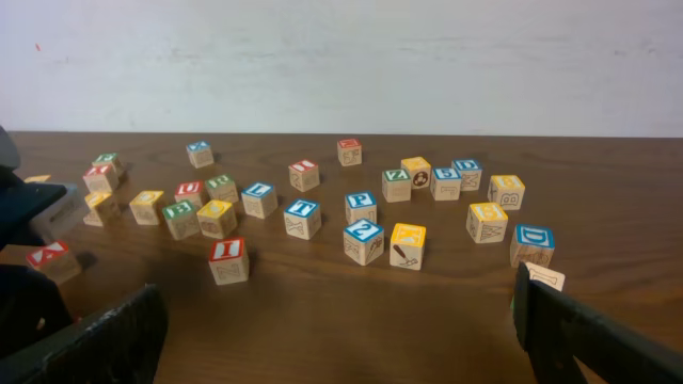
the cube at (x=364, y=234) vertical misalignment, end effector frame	Down: 105 mm.
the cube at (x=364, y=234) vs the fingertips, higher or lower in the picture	Higher.
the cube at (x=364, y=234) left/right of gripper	Right.
